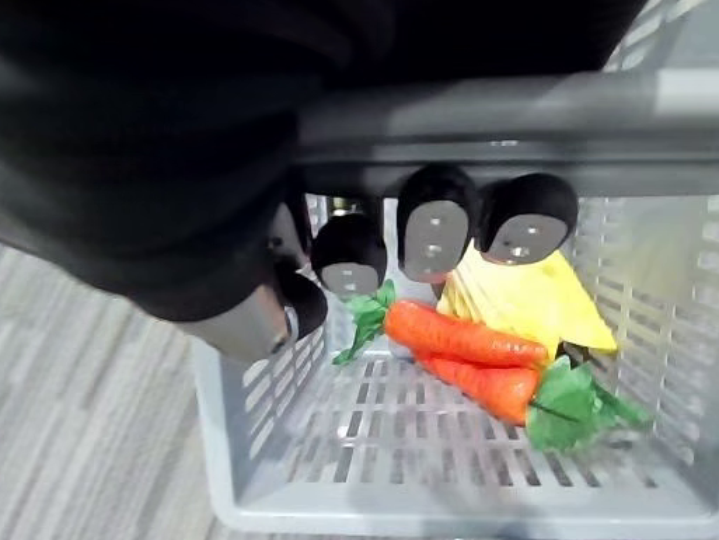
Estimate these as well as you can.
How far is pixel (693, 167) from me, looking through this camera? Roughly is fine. Maybe 8 cm.
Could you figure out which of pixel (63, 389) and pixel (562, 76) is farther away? Pixel (63, 389) is further.
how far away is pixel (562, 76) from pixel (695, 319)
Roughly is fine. Estimated: 20 cm.
